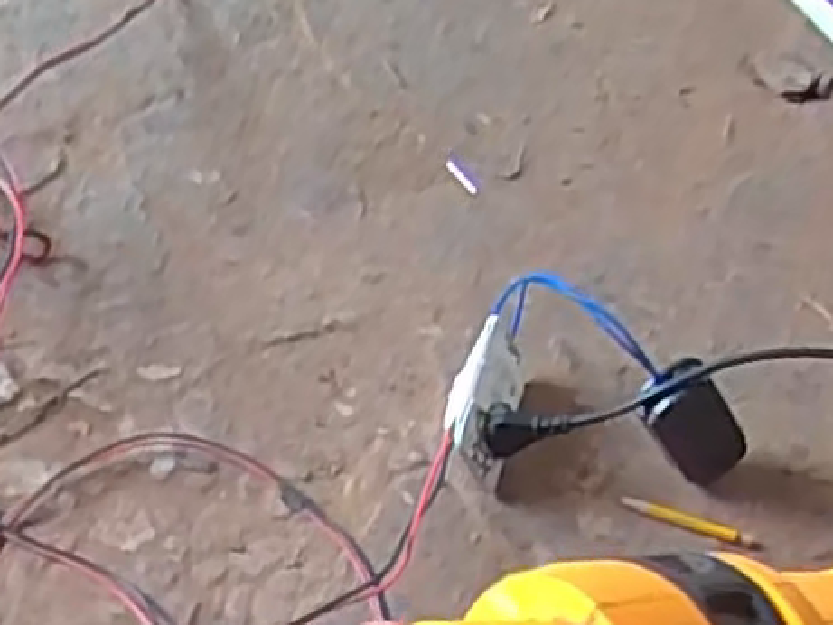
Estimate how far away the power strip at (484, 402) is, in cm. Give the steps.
Opposite edges: (506, 319), (468, 468)
True span ≈ 10.2 cm
Span in pixels = √((506 − 468)² + (468 − 319)²) = 154 px
Focal length ≈ 1270 px
Depth = focal length × true span ÷ span in pixels = 1270 × 10.2 ÷ 154 = 84.1 cm
